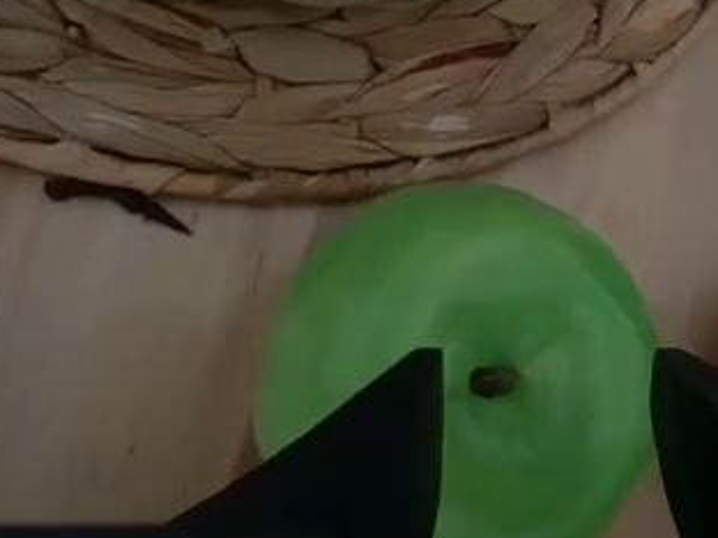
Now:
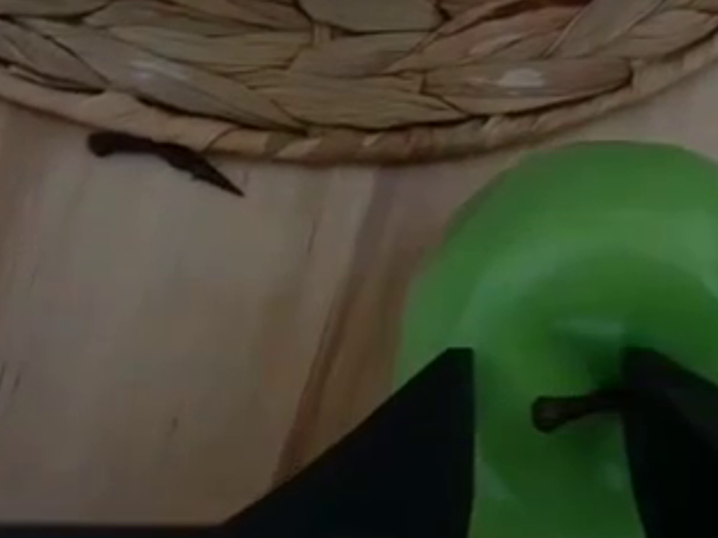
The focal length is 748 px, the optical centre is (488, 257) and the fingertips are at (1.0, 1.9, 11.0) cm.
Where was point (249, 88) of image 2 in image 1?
[197, 135]
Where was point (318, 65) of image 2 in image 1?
[261, 113]
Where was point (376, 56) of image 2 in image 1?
[315, 104]
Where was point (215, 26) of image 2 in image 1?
[164, 79]
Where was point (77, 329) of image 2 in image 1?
[33, 364]
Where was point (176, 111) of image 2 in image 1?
[128, 158]
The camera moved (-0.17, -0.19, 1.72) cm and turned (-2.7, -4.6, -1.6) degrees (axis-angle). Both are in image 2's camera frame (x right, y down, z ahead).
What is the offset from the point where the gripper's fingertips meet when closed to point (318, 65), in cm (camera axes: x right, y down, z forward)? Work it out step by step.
Same point in image 1: (261, 113)
Lens distortion: small, but there's too little parallax to triangulate reliably
Depth ≈ 16.5 cm
Right of the camera = (x - centre x) * depth / focal length = (318 - 488) * 16.5 / 748 = -3.8 cm
Down from the camera = (y - centre y) * depth / focal length = (65 - 257) * 16.5 / 748 = -4.2 cm
From the fingertips = (right, down, depth) - fingertips = (-3.8, -4.2, 16.5) - (1.0, 1.9, 11.0) = (-4.8, -6.1, 5.5) cm
Between the fingers? no
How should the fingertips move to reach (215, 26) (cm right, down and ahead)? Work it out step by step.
Same point in image 1: (164, 79)
Lens distortion: small
Without the rotation = (164, 79) rotated by (2.7, 4.6, 1.6) degrees = (235, 39)
Parallax in x = 235 - 215 = 20 px
Pixels from centre = 235 - 488 = -253 px
Depth = (focal length * move right - pixels from centre * move ahead) / parallax = (748 * (-0.17) - (-253) * 1.72) / 20 = (-127.16 - (-435.16)) / 20 = 308 / 20 = 15.4 cm
Right of the camera = (x - centre x) * depth / focal length = (215 - 488) * 15.4 / 748 = -5.6 cm
Down from the camera = (y - centre y) * depth / focal length = (26 - 257) * 15.4 / 748 = -4.8 cm
From the fingertips = (right, down, depth) - fingertips = (-5.6, -4.8, 15.4) - (1.0, 1.9, 11.0) = (-6.6, -6.7, 4.4) cm
Between the fingers? no
